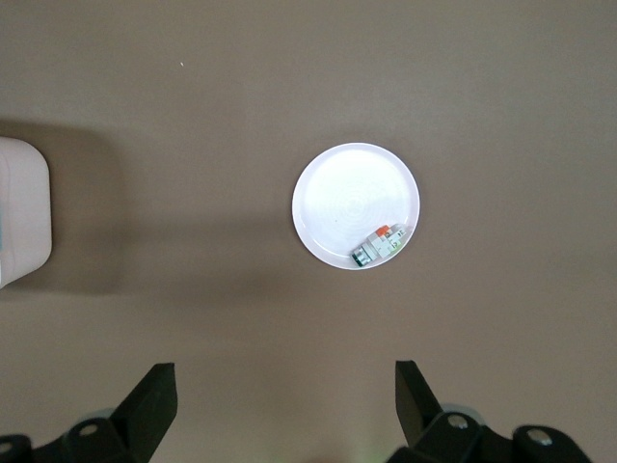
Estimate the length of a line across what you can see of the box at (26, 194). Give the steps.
Real size ≈ 18.3 cm
Edges: (26, 143), (26, 274)
Size in pixels = 274 - 143 = 131 px
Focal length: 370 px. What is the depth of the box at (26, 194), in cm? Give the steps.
Depth = focal length * real size / size in pixels = 370 * 18.3 / 131 = 51.7 cm
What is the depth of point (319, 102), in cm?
53.2
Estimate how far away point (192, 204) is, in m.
0.561
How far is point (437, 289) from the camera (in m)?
0.580
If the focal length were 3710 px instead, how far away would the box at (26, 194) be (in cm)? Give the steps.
Depth = focal length * real size / size in pixels = 3710 * 18.3 / 131 = 518.3 cm
